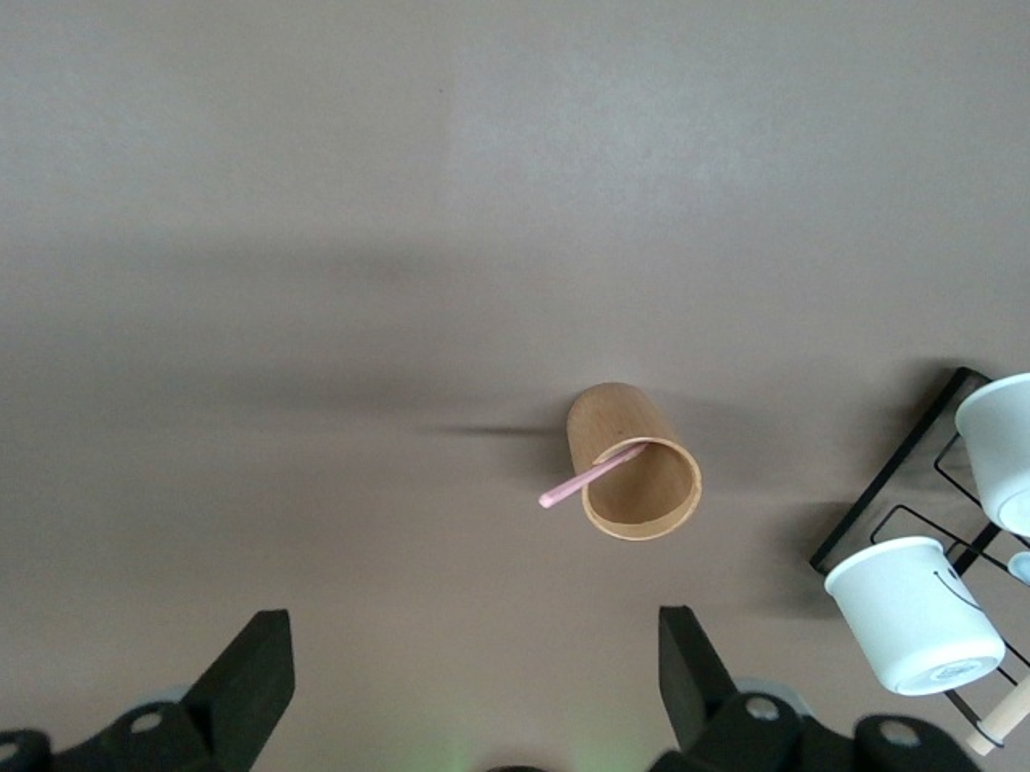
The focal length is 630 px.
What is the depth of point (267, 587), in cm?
59.1
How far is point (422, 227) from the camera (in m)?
0.49
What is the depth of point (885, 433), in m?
0.56
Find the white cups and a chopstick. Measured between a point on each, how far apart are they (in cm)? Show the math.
White cups: at (918, 615), depth: about 44.2 cm
Chopstick: at (589, 475), depth: about 41.1 cm
Offset in the image plane: about 26.1 cm
Depth offset = 44.2 - 41.1 = 3.1 cm
Distance = sqrt(offset in the image plane^2 + depth offset^2) = sqrt(26.1^2 + 3.1^2) = 26.3 cm
